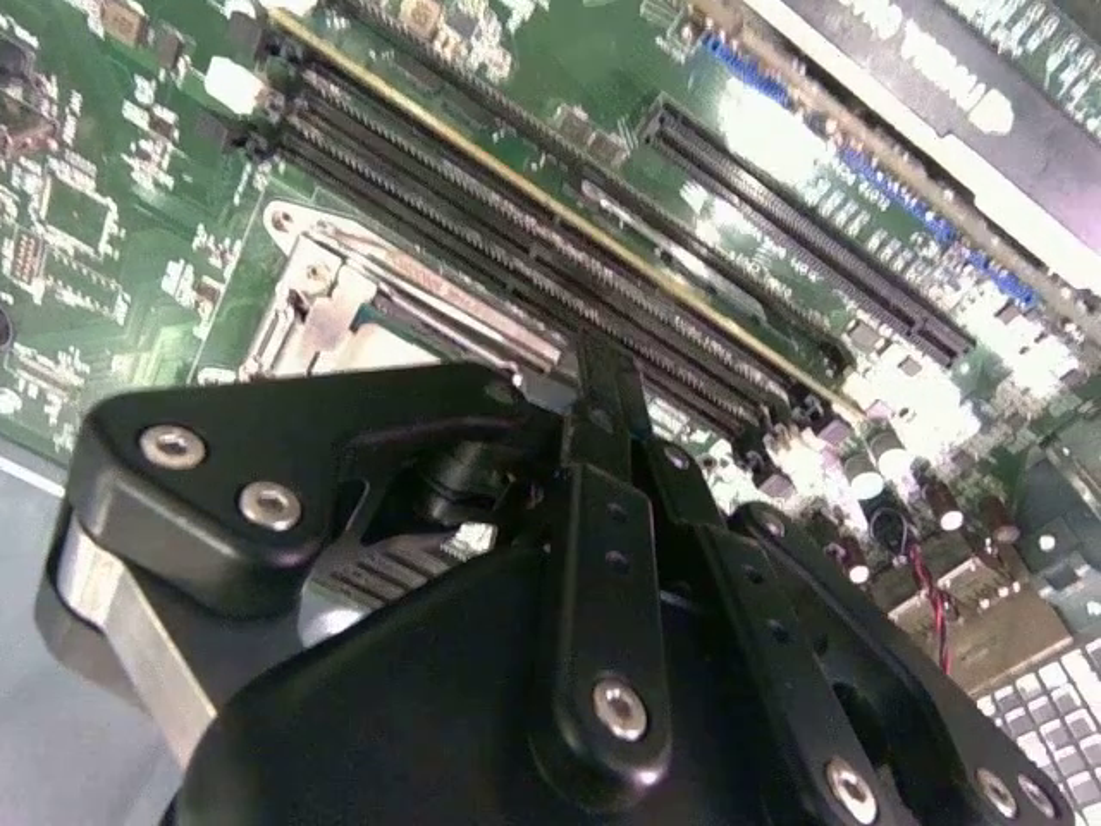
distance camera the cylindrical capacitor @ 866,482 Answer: 18.0 cm.
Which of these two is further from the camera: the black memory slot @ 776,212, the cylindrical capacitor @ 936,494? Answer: The cylindrical capacitor.
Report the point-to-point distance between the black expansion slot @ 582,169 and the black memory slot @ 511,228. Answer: 2.2 cm.
